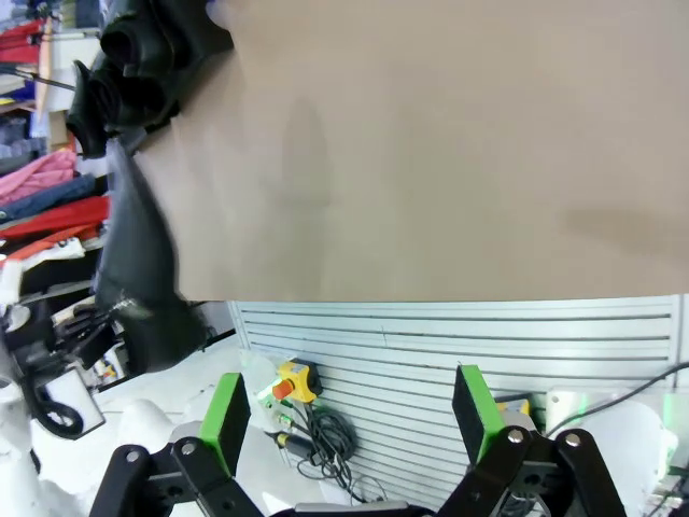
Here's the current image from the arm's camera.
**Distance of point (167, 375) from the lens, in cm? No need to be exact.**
The depth is 110 cm.

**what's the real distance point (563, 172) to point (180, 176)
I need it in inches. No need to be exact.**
It comes to 27 in.

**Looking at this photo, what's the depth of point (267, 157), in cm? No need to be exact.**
Around 55 cm.

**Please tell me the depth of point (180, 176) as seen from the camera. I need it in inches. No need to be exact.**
Its depth is about 29 in.

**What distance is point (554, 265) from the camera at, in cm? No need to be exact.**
Approximately 33 cm.

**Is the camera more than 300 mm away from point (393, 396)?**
Yes.

